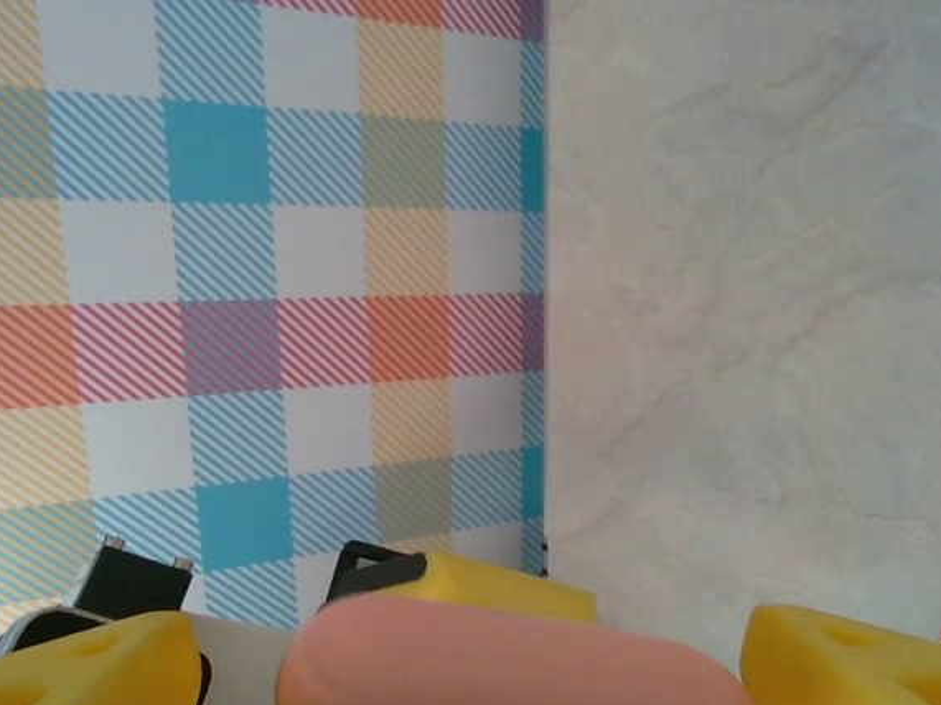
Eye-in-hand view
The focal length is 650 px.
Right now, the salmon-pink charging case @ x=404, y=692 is 0.8 inches from the gripper tips.
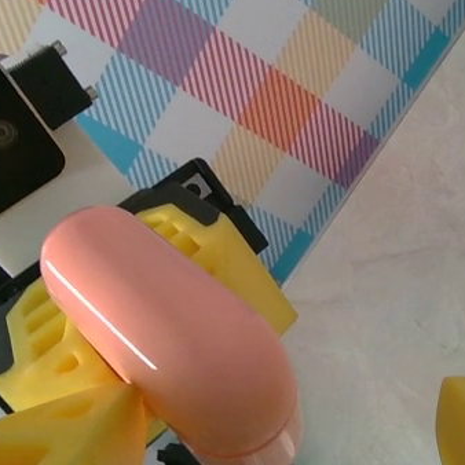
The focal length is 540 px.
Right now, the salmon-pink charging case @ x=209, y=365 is 0.8 inches from the gripper tips.
